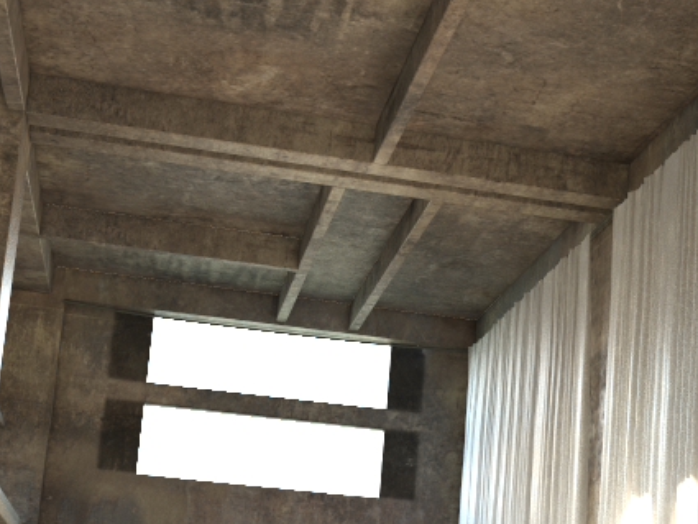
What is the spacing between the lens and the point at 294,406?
28276 millimetres

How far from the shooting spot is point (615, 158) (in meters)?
20.2

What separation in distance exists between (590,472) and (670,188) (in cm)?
448

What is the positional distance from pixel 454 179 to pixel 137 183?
18.4ft

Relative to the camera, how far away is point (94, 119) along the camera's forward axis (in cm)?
1930

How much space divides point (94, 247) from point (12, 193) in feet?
25.4

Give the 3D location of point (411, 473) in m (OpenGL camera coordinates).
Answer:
(1.22, -4.18, -28.24)

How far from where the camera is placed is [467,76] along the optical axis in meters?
18.1

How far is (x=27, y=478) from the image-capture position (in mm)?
26827

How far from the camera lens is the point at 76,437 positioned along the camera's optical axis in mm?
27482

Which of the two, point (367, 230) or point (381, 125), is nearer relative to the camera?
point (381, 125)

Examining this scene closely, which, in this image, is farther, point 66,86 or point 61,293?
point 61,293

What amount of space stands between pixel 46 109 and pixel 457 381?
1220 cm

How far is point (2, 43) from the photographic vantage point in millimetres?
17258

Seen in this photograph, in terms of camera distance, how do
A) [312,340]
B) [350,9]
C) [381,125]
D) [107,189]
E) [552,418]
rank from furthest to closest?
[312,340] > [107,189] > [552,418] > [381,125] > [350,9]

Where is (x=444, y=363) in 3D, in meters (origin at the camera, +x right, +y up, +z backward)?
(1.92, -2.05, -28.97)

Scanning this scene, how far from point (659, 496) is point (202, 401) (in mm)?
13071

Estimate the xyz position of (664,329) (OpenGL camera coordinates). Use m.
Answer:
(3.84, -0.81, -17.41)

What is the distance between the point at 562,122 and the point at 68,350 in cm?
1249

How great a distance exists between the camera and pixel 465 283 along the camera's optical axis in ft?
87.3

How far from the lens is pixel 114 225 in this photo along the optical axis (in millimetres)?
24532

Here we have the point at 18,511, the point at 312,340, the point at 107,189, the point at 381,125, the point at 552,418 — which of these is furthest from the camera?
the point at 312,340

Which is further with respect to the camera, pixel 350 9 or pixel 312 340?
pixel 312 340
